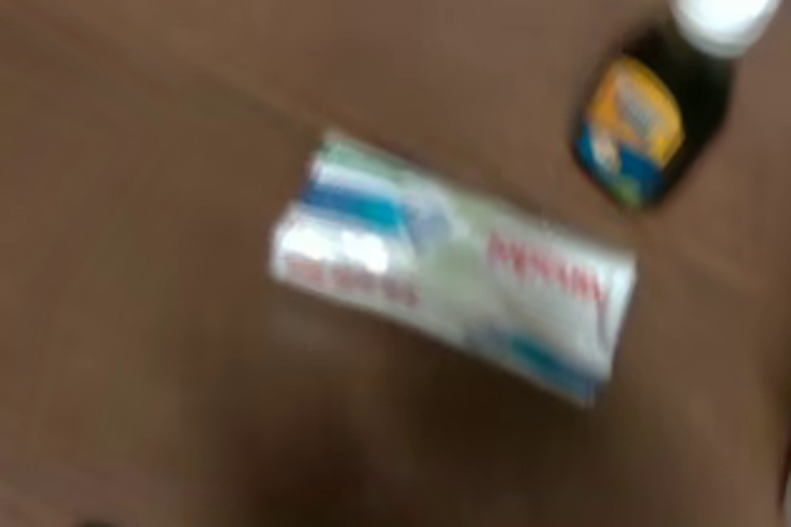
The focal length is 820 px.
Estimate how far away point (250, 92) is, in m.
0.333
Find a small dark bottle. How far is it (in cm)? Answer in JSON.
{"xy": [648, 119], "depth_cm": 30.5}
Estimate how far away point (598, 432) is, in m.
0.296
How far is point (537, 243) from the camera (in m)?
0.291
